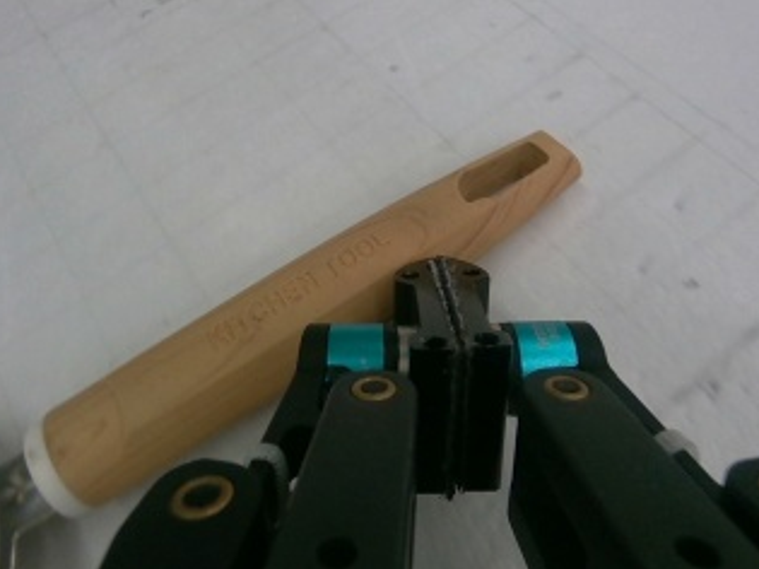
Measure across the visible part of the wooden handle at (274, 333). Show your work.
Actual span: about 12.3 cm
Endpoints: (51, 475), (564, 150)
Span in pixels = sqrt((564 - 51)^2 + (475 - 150)^2) = 607 px
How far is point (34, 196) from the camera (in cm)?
13.8
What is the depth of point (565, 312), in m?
0.111
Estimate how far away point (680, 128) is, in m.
0.129
